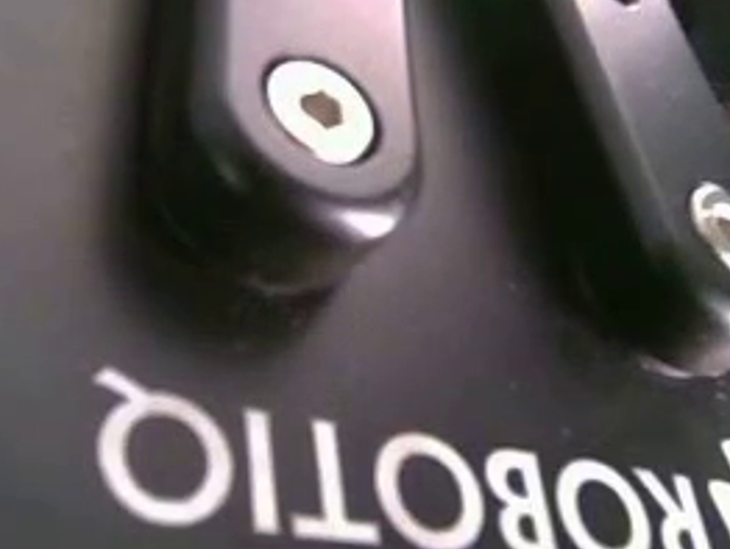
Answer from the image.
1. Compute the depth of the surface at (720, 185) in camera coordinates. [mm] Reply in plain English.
95mm from the camera.
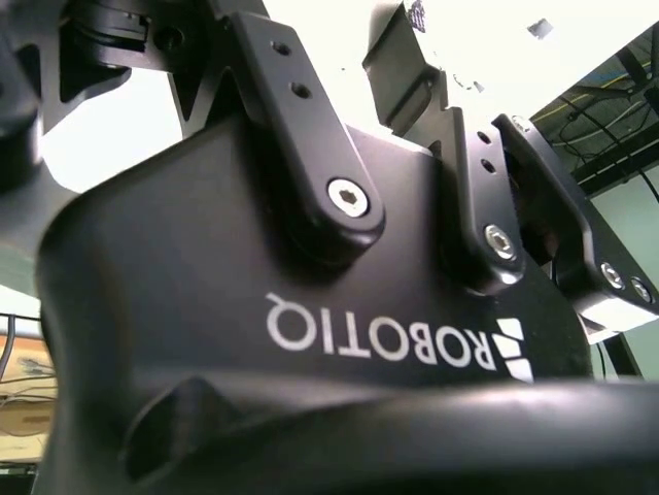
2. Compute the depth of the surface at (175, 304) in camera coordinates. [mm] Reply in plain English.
58mm from the camera.
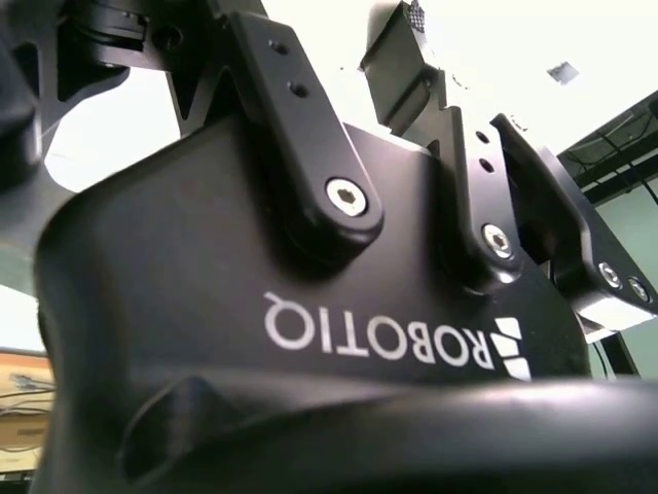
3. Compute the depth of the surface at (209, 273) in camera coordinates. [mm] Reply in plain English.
63mm from the camera.
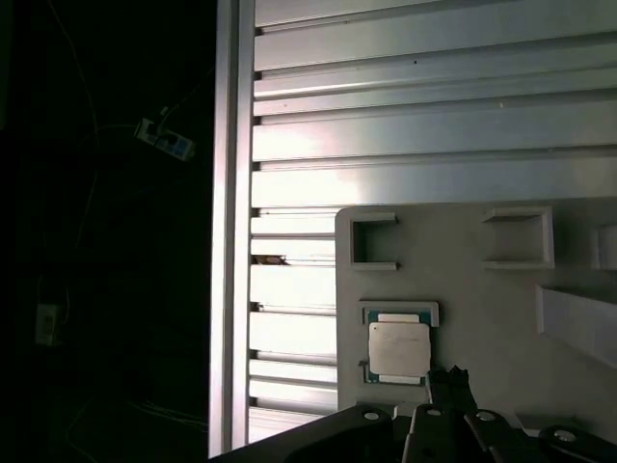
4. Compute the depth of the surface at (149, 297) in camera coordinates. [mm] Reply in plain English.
1316mm from the camera.
